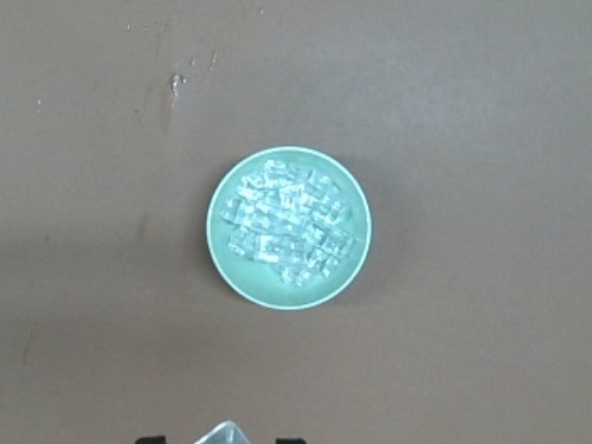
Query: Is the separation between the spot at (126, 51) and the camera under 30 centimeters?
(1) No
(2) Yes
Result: (1) No
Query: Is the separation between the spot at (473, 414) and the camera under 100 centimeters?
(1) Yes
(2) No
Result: (1) Yes
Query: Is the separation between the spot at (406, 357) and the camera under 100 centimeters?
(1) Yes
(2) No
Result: (1) Yes
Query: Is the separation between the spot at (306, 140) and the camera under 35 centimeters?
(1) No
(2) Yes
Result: (1) No
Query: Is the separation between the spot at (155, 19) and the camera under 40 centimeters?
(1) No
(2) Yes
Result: (1) No
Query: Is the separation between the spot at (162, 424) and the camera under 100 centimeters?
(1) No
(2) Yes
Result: (2) Yes
